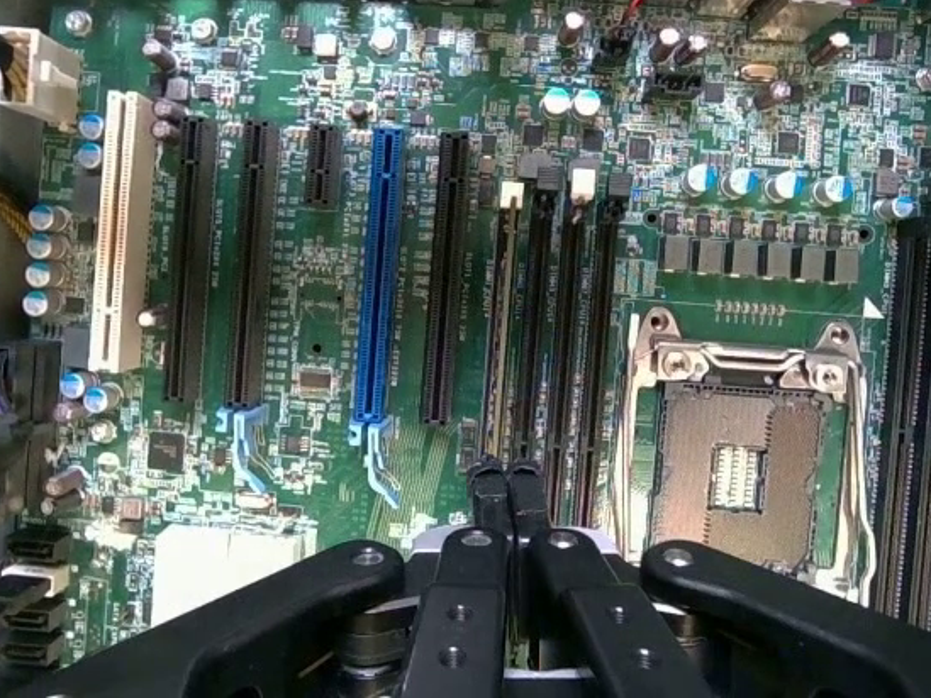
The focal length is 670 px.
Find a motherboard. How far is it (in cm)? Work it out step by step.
Position in the image: (360, 249)
Edges: (35, 325), (899, 278)
Span in pixels = √((899 - 35)² + (325 - 278)²) = 865 px
Real span ≈ 27.5 cm
Depth = focal length · real span / span in pixels = 670 · 27.5 / 865 = 21.3 cm
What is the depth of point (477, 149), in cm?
21.1
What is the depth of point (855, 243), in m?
0.206
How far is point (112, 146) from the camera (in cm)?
19.9
